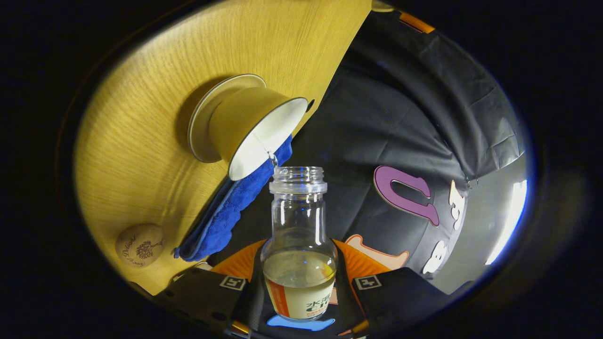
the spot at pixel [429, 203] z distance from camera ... 18.4 inches
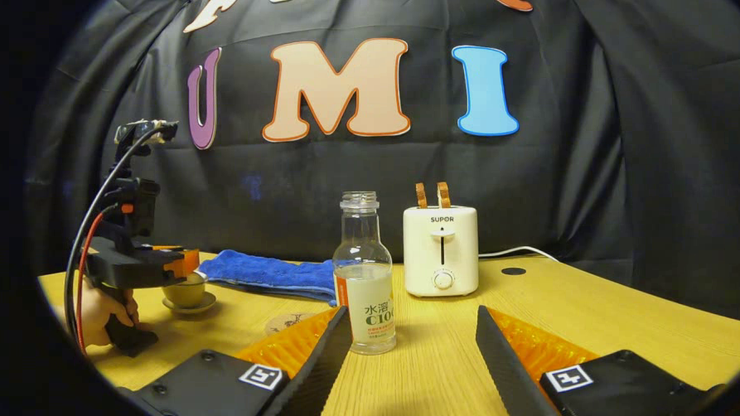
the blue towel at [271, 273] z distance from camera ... 18.8 inches
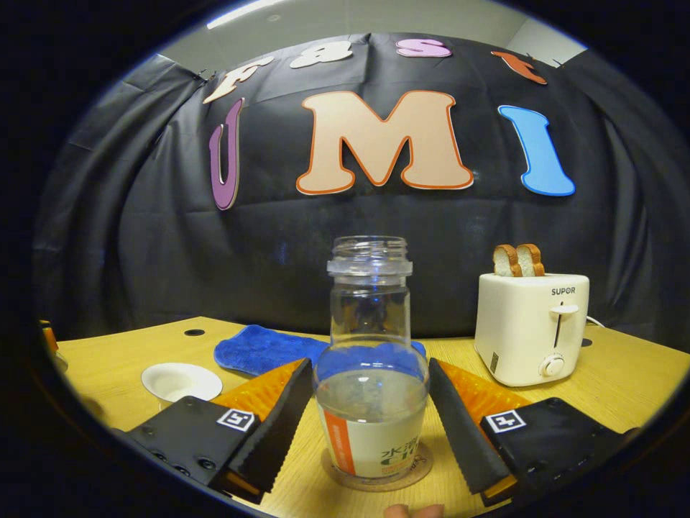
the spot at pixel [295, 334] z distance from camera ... 20.0 inches
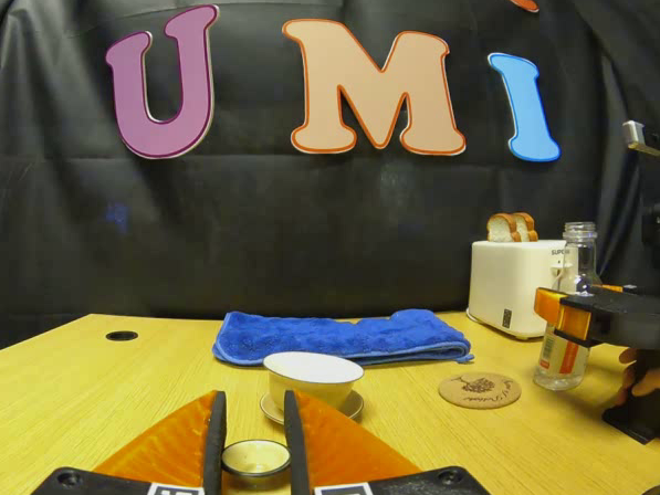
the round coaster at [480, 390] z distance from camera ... 12.7 inches
